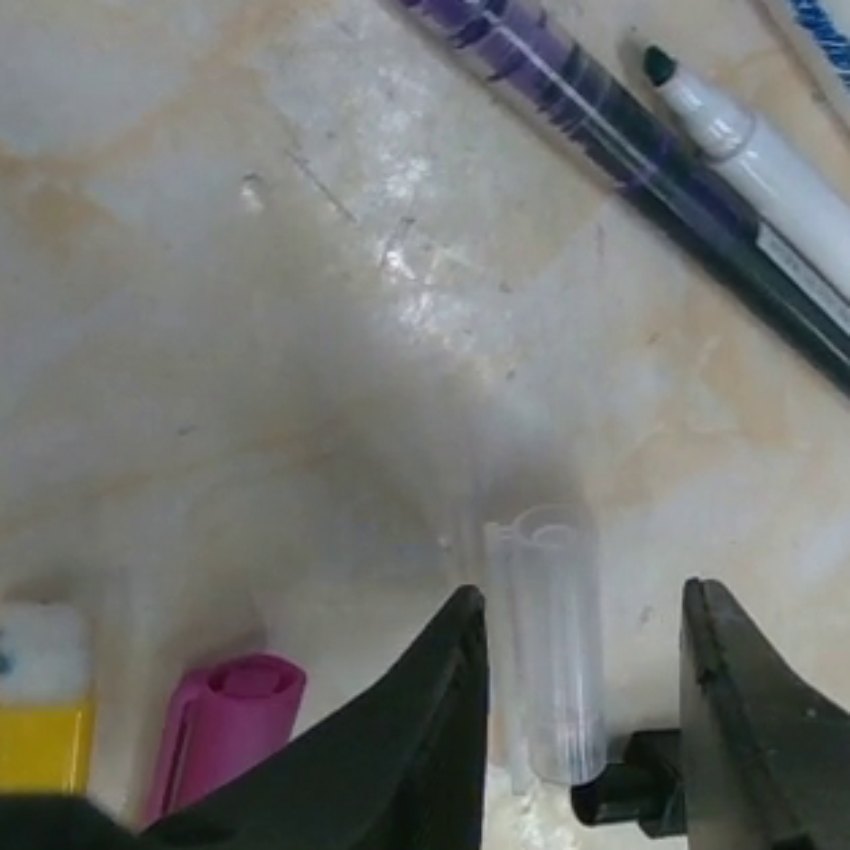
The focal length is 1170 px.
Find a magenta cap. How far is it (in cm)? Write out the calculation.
Position in the image: (228, 729)
Edges: (158, 756), (303, 672)
Size in pixels = √((303 − 158)² + (756 − 672)²) = 168 px
True size ≈ 2.0 cm
Distance from the camera = focal length × true size ÷ size in pixels = 1170 × 2.0 ÷ 168 = 13.9 cm
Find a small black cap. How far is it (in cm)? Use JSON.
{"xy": [626, 786], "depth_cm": 17.5}
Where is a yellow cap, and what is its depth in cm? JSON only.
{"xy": [31, 721], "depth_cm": 12.2}
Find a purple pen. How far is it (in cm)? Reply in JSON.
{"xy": [645, 174], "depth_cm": 13.6}
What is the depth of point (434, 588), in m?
0.155
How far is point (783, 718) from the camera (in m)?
0.099
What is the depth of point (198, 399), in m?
0.130
